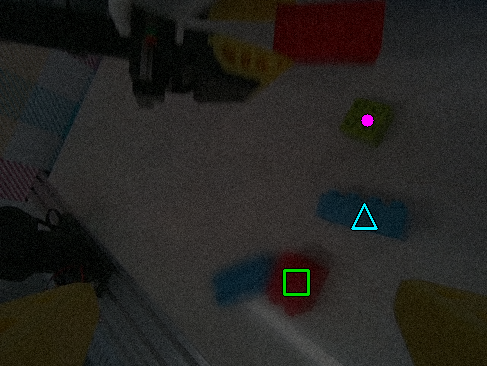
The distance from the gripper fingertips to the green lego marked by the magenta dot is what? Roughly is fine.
About 205 mm
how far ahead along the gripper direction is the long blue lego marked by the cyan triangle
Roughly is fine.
About 118 mm
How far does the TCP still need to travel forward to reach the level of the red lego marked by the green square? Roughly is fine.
About 109 mm
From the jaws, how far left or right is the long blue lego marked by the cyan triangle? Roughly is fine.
89 mm right
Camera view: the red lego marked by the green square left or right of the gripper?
Right
